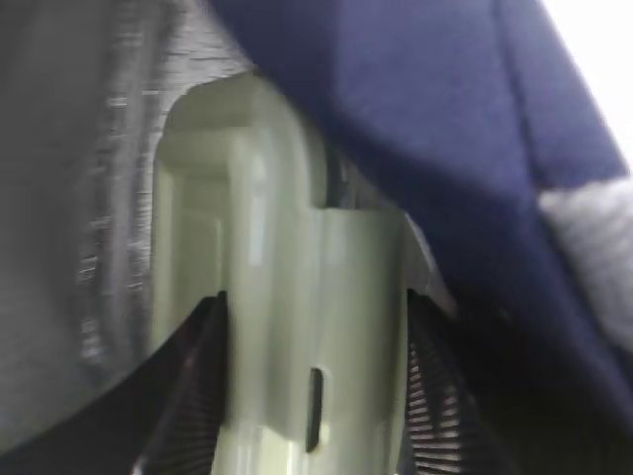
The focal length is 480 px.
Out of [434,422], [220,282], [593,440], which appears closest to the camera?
[593,440]

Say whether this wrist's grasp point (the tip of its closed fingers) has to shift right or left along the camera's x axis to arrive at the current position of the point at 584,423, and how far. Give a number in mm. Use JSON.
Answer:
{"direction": "right", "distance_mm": 37}

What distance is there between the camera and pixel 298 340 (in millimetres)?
94

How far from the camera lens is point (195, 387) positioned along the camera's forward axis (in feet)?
0.27

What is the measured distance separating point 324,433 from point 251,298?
0.097 ft

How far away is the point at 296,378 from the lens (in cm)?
9.4

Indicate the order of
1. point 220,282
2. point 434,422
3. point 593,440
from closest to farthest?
point 593,440 < point 434,422 < point 220,282

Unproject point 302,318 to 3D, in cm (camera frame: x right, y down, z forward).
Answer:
(-0.3, 1.9, 9.4)

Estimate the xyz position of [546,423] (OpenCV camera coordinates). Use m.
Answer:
(0.031, 0.028, 0.067)

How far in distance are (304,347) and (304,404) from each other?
1.1 cm

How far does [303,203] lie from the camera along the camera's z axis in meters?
0.10

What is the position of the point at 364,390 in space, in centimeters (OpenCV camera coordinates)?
(0.9, 3.3, 9.5)

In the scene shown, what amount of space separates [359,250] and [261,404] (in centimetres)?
3.7

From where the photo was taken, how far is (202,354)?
0.287 ft

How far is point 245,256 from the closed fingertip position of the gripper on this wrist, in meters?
0.03

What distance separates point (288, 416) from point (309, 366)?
0.43 inches

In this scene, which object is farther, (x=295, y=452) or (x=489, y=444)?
(x=295, y=452)

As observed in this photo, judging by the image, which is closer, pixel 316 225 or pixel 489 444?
pixel 489 444

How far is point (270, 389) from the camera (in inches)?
3.83

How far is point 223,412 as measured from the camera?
0.340ft

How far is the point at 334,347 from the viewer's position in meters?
0.09

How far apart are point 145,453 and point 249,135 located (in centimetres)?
6.2

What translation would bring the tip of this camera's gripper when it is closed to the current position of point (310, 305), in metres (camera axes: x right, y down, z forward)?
(-0.001, -0.009, -0.027)

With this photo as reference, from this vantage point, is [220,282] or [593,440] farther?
[220,282]

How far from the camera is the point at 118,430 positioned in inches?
2.56
